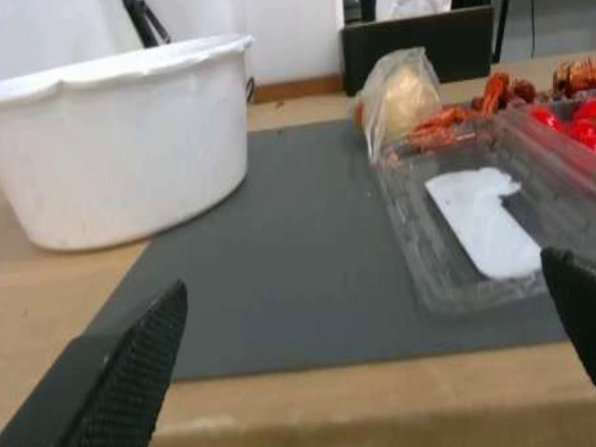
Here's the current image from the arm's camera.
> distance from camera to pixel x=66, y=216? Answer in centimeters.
31.9cm
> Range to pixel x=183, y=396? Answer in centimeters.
18.7cm
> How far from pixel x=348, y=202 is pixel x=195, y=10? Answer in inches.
22.9in
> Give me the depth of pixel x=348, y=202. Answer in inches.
12.9in
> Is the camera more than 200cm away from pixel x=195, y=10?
no
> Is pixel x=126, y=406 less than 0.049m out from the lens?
no
